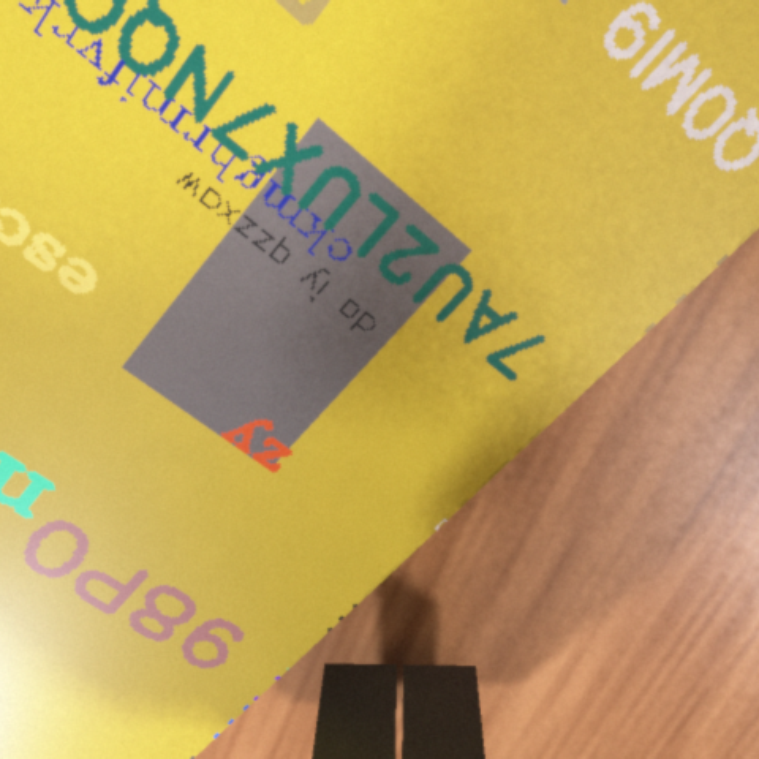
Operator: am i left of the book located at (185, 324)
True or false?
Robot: False
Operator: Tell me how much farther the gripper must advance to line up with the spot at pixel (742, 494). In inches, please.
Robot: 0.2 in
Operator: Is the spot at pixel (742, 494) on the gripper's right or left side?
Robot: Right
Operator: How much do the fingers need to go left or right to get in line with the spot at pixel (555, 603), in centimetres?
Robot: 2.7 cm to the right
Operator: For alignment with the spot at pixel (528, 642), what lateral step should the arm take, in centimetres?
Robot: 2.3 cm to the right
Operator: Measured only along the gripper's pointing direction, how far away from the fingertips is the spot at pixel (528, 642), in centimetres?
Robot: 0.7 cm
